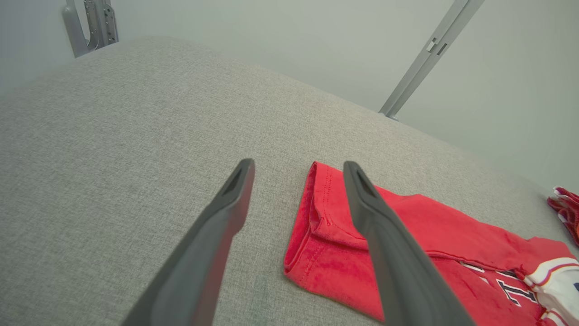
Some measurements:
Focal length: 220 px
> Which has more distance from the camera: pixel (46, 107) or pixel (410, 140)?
pixel (410, 140)
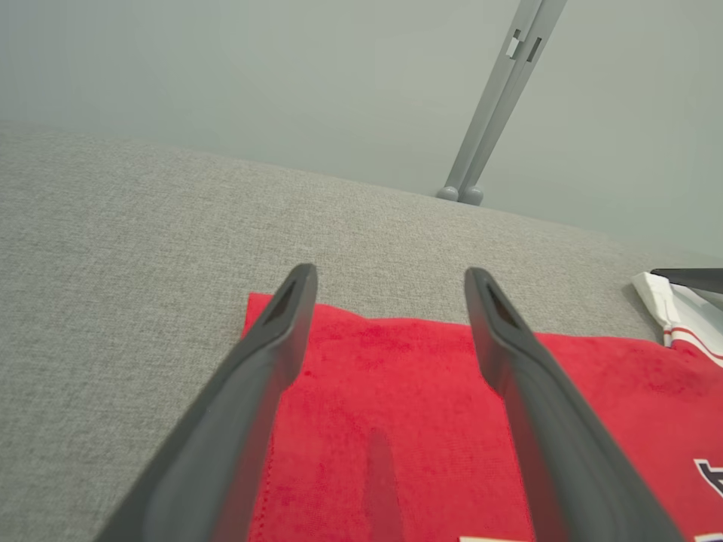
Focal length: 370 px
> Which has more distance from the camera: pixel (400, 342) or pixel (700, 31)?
pixel (700, 31)
